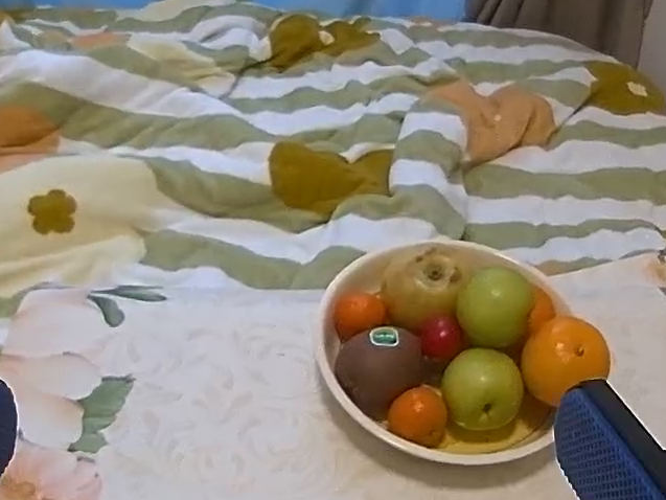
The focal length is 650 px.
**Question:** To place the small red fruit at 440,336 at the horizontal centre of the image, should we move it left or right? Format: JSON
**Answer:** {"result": "left"}

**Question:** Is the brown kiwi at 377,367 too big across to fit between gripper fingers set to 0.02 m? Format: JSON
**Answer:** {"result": true}

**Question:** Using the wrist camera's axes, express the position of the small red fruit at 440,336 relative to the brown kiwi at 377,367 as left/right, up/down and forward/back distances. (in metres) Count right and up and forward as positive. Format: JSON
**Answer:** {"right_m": 0.042, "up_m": 0.017, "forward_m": 0.010}

